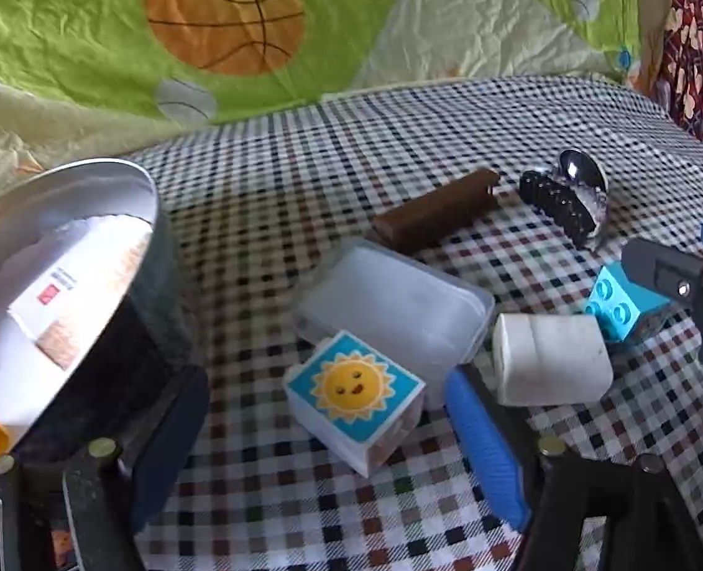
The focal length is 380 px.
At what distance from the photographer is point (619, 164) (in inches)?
11.00

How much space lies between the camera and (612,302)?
0.483 feet

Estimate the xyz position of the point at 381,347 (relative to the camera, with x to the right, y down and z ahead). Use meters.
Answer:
(0.012, 0.024, 0.145)

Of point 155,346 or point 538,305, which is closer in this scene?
point 155,346

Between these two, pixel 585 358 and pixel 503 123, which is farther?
pixel 503 123

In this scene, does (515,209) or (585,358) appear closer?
(585,358)

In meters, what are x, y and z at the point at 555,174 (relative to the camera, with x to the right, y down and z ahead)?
(0.135, -0.071, 0.216)

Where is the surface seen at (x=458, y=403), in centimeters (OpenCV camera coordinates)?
(3.1, 3.4, 10.3)

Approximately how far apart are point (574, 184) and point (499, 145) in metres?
0.12

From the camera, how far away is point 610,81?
16.72 inches

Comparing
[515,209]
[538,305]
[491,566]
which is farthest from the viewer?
[515,209]

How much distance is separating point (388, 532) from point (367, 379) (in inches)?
2.22

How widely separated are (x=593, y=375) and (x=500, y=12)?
1.475ft

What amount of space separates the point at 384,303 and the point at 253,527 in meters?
0.10

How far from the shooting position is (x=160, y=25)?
0.882 feet

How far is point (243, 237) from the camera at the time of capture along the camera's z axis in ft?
0.77

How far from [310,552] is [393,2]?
18.15 inches

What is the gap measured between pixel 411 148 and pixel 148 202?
0.21 metres

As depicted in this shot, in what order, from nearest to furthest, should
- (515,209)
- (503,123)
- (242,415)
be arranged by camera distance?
(242,415)
(515,209)
(503,123)

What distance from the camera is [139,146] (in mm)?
369

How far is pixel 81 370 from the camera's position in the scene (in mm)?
87

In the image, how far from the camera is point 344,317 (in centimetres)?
15.6

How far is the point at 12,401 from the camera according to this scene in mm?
143
